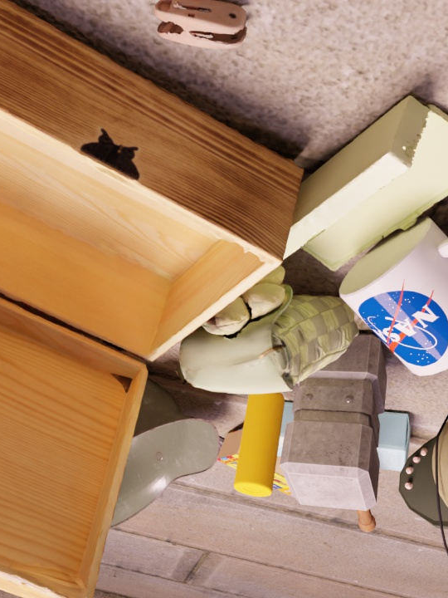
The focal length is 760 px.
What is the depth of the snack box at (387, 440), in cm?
96.2
